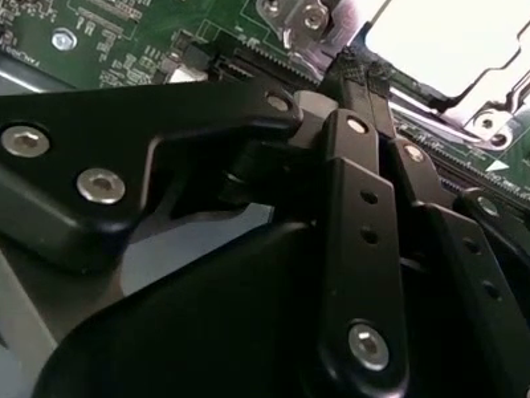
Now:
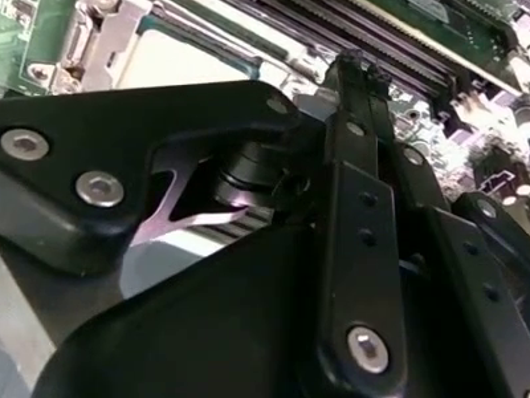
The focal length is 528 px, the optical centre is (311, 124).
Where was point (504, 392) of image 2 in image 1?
on the gripper
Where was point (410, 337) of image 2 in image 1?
on the gripper
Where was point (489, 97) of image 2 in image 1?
out of view
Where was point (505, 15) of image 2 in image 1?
out of view
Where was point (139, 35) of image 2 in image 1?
out of view
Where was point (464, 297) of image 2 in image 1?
on the gripper
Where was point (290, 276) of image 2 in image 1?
on the gripper
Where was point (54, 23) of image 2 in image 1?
out of view
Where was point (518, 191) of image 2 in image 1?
out of view
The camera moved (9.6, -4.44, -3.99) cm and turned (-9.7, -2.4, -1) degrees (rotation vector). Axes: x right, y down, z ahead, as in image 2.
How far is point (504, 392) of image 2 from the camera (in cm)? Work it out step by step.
Same point in image 1: it moves with the camera, so can't triangulate
Estimated depth: about 6.4 cm
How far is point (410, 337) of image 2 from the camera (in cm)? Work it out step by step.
Same point in image 1: it moves with the camera, so can't triangulate
Estimated depth: about 7.6 cm
